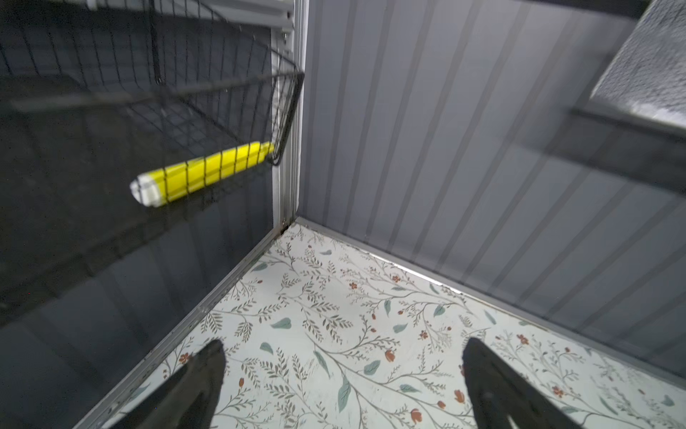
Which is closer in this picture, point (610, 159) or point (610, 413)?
point (610, 159)

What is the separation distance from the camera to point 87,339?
0.273 m

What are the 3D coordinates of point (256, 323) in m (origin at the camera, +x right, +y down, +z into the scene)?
(-0.136, 0.158, 0.375)

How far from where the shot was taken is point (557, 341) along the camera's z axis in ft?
1.429

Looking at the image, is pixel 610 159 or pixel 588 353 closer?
pixel 610 159

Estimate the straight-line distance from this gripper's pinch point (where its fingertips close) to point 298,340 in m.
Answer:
0.308

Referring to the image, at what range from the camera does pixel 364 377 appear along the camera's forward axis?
1.123 ft

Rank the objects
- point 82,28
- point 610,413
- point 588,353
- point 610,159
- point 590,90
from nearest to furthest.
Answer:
point 82,28
point 590,90
point 610,159
point 610,413
point 588,353

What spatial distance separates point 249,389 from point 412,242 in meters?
0.383

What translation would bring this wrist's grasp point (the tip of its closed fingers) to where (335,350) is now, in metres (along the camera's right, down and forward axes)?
(-0.011, 0.141, 0.269)

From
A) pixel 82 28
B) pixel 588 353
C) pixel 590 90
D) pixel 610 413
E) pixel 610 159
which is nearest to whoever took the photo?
pixel 82 28

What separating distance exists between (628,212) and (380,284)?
392mm

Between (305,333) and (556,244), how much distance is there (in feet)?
1.474

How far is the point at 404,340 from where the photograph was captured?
1.289ft

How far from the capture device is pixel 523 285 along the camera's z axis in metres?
0.478

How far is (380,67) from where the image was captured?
0.390 metres

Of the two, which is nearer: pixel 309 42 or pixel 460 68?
pixel 460 68

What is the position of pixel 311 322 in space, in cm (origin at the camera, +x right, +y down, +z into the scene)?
(-5.2, 16.3, 39.0)

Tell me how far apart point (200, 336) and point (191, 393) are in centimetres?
33.4

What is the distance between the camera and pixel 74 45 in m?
0.192

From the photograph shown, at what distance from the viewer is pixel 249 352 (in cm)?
34.2

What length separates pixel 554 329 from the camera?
0.457 m

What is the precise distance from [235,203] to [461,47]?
0.427 m

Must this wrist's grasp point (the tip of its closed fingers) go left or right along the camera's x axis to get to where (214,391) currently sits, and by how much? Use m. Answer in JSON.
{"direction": "left", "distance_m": 0.046}

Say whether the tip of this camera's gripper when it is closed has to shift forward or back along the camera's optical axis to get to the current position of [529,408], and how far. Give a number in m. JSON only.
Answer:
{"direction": "back", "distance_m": 0.031}

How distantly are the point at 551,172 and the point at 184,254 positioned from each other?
575 mm

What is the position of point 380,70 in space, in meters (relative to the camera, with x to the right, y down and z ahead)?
(0.060, -0.220, 0.392)
